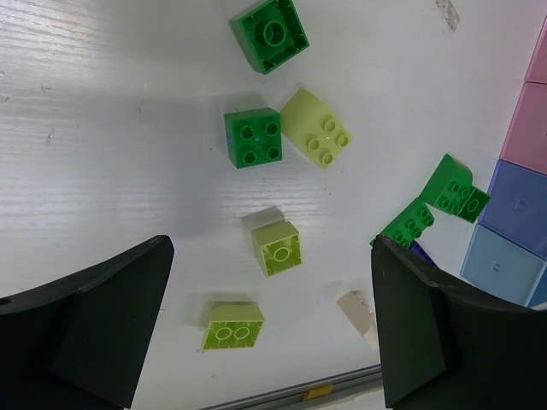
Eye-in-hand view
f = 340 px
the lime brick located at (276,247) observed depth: 25.3 cm
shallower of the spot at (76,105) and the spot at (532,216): the spot at (76,105)
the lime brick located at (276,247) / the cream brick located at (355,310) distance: 13.5 cm
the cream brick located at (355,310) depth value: 33.4 cm
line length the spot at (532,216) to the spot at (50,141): 39.6 cm
